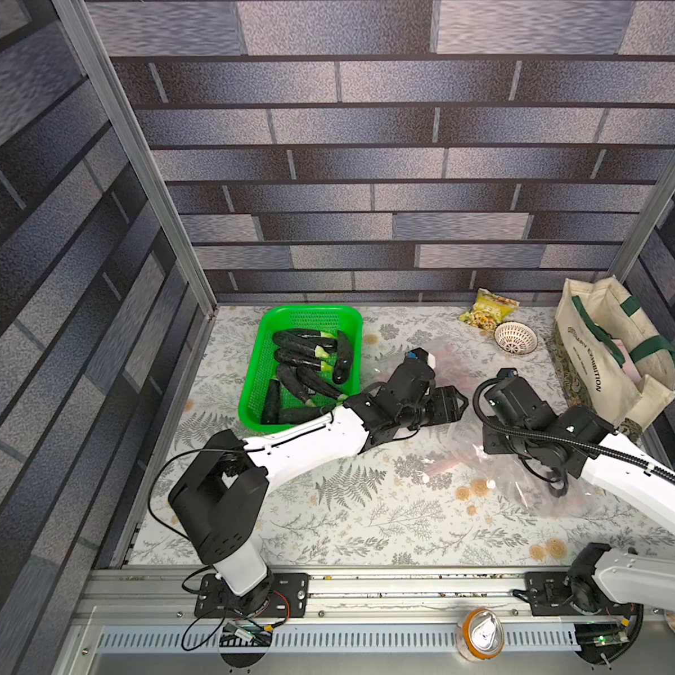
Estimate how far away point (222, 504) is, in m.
0.45
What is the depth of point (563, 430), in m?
0.54
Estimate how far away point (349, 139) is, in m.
0.90
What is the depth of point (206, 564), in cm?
45.4
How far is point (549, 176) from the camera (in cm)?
97.4
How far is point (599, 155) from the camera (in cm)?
93.0
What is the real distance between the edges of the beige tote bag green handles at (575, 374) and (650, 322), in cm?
19.0
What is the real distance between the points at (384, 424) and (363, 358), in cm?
51.1
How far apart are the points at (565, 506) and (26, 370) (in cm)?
98.9
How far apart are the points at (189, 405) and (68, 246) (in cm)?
45.9
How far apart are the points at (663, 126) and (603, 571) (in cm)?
89.6
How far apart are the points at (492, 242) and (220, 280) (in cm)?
79.0
